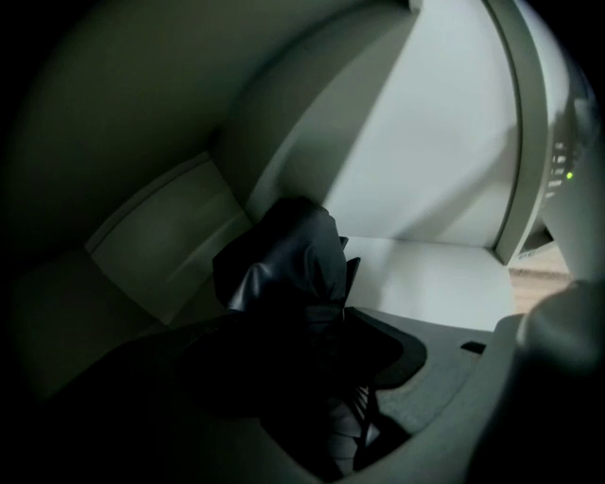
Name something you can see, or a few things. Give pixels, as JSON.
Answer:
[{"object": "black folded umbrella", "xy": [285, 260]}, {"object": "compartment floor", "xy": [435, 285]}]

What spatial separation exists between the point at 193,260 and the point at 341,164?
11.80 inches

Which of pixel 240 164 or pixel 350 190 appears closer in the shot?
pixel 350 190

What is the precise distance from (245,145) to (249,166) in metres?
0.035

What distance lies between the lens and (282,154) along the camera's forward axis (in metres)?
0.154

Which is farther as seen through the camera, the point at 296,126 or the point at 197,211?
the point at 197,211

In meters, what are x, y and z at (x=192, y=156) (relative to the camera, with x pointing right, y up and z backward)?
(-0.211, 0.162, -0.207)

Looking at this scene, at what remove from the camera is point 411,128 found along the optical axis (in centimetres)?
7.3

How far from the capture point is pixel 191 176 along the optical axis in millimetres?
221

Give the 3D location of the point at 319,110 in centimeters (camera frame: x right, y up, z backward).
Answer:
(1.4, 11.4, -9.8)

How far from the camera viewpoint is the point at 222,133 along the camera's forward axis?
17.6cm

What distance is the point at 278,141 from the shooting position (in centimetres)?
14.2

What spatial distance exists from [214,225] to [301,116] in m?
0.255

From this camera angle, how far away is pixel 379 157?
10.6 cm

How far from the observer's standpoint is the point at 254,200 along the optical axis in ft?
0.842

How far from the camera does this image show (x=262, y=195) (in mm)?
231

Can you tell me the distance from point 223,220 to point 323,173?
238 millimetres
